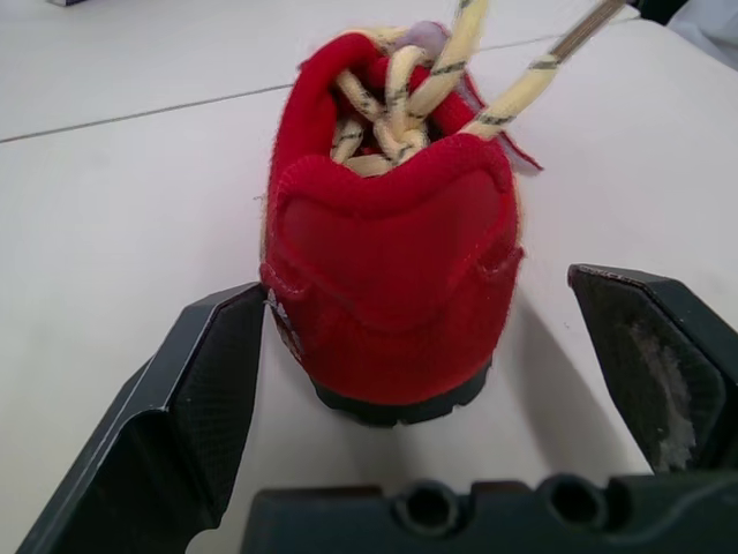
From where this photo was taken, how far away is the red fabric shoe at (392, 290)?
7.8 cm.
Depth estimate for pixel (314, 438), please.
10.2 cm.
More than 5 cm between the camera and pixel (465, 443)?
Yes.
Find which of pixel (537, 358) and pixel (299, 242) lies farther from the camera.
Pixel (537, 358).
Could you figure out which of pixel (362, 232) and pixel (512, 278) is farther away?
Pixel (512, 278).
